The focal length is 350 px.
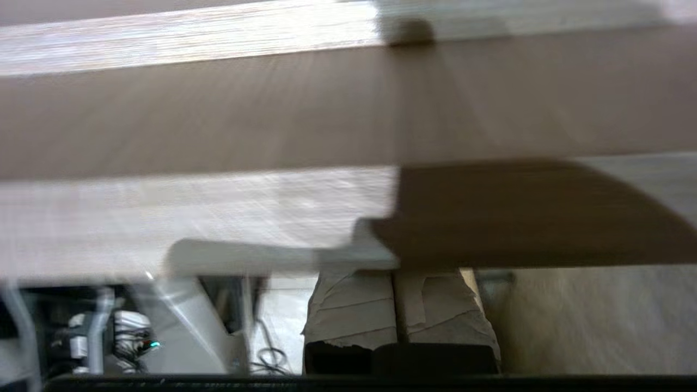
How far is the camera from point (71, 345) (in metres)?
0.658

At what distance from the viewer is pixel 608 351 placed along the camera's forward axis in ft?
1.319

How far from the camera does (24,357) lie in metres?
0.626

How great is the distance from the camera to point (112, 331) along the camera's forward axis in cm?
63.3

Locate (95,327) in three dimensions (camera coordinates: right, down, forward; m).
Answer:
(-0.448, 0.230, 0.610)

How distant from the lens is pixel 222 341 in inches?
23.85

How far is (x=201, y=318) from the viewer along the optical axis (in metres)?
0.553

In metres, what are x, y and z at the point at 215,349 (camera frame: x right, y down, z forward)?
(-0.230, 0.262, 0.596)

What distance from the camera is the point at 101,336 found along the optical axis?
619 mm

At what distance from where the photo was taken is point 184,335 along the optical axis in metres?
0.571

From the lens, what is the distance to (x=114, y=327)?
24.76 inches
